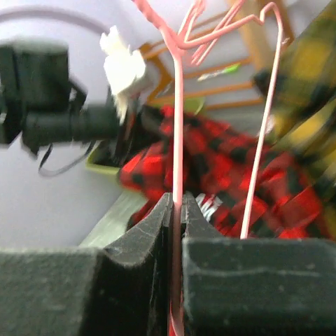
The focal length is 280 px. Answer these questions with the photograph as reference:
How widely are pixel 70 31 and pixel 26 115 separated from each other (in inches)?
24.33

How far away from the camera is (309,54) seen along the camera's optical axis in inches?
16.02

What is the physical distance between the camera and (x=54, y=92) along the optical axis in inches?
13.14

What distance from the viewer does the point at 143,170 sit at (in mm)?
590

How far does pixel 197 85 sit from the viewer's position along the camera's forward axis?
0.832 m

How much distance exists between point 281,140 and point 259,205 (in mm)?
142

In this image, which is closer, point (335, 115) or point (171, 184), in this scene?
point (335, 115)

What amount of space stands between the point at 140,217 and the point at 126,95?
0.444m

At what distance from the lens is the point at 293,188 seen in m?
0.332

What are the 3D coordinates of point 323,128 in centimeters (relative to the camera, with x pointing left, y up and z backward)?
(-24.2, 6.2, -40.7)

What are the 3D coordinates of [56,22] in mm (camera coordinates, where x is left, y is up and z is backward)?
(322, 421, -817)

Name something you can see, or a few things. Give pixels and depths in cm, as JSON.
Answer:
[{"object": "shirt", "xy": [214, 155], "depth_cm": 51.3}]

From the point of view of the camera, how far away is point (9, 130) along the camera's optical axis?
337mm

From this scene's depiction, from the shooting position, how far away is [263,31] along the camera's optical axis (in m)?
0.622

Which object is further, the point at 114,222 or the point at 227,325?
the point at 114,222

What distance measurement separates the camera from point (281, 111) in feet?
1.554

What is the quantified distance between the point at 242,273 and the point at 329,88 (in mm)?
491

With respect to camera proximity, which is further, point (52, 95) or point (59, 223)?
point (59, 223)
